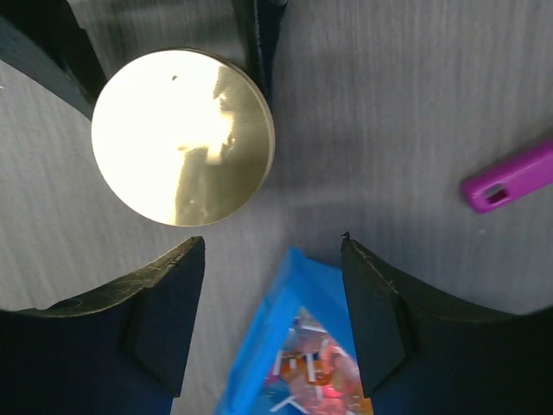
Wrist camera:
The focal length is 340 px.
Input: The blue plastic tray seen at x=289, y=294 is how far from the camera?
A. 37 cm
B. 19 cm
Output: B. 19 cm
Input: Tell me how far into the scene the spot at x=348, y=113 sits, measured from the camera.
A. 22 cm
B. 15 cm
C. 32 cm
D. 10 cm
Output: A. 22 cm
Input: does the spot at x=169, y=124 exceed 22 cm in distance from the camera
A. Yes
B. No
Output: B. No
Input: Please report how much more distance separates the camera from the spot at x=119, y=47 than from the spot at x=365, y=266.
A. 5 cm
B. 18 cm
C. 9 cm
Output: C. 9 cm
